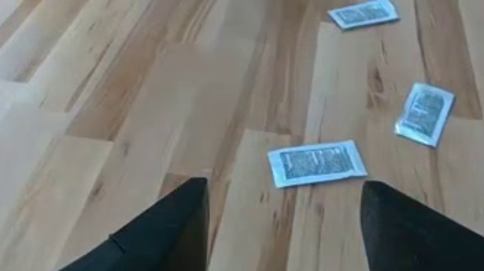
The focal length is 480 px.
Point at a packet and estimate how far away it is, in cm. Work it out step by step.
Pixel: (317, 161)
Edges: (271, 170), (359, 157)
Span in pixels = sqrt((359 - 271)^2 + (170 - 157)^2) = 89 px
True span: about 6.2 cm
Depth = focal length * true span / span in pixels = 480 * 6.2 / 89 = 33.4 cm
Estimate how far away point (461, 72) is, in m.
0.393
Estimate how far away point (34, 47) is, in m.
0.405
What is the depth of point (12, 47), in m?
0.404
